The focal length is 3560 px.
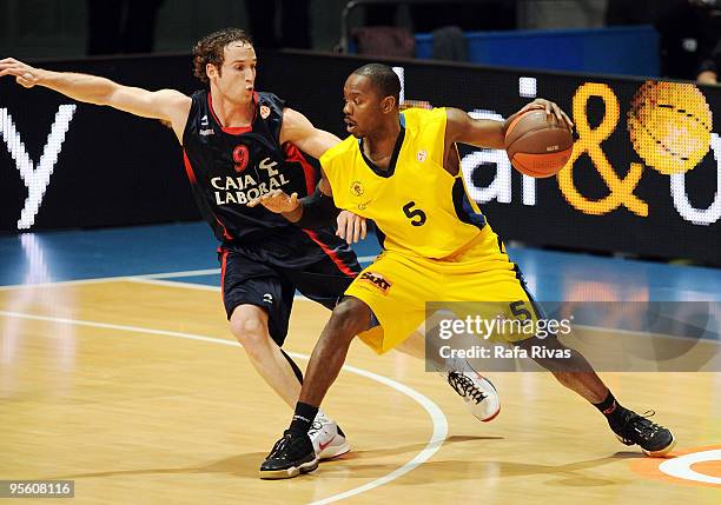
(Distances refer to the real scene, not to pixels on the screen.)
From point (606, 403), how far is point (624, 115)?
1033cm

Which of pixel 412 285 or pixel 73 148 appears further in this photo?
pixel 73 148

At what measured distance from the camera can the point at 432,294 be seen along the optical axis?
15.6 m

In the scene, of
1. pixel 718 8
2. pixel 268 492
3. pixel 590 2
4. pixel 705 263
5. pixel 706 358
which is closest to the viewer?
pixel 268 492

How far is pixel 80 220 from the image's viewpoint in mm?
29344

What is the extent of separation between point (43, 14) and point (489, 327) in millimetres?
21467

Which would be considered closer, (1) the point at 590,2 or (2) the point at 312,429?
(2) the point at 312,429

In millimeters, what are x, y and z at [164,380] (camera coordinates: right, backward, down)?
(-1068, -19375, 699)

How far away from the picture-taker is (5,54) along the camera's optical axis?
35.0 metres

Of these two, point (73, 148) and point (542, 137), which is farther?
point (73, 148)

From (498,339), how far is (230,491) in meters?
1.54

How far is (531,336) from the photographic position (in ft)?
51.2

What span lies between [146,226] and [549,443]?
1384 cm

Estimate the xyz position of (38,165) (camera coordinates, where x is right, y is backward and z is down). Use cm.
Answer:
(-258, -2847, -70)

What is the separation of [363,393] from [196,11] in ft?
65.6

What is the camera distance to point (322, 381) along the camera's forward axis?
1526cm

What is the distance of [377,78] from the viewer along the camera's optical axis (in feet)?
50.4

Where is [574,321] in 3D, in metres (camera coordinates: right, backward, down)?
(1.35, -22.52, 0.44)

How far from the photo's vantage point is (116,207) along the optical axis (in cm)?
2966

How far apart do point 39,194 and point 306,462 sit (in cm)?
1351

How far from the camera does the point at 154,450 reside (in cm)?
1639

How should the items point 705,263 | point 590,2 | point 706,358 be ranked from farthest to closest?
1. point 590,2
2. point 705,263
3. point 706,358

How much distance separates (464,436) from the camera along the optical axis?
664 inches
